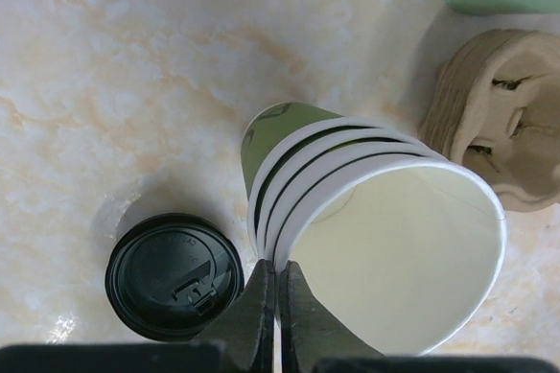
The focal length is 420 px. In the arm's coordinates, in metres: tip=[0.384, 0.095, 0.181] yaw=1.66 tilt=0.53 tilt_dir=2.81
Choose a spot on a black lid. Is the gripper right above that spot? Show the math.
Black lid: pixel (175, 276)
Going straight down, the gripper lands at: (225, 158)
Error right in the picture ≈ -0.041 m
Error up in the picture ≈ -0.079 m
Picture right, in the arm's axes = (cos(yaw), sin(yaw)) = (cos(1.66), sin(1.66)) = (-0.089, 0.996)
Picture up, in the arm's axes = (-sin(yaw), cos(yaw)) = (-0.996, -0.089)
Move = error right × picture right + error up × picture up = -0.041 × (-0.089, 0.996) + (-0.079) × (-0.996, -0.089) = (0.082, -0.034) m
New position = tip + move = (0.384, 0.095) + (0.082, -0.034) = (0.466, 0.061) m
Length of the move = √(0.082² + (-0.034)²) = 0.089 m
Lined up (within 0.02 m)? 0.089 ≥ 0.02, so no
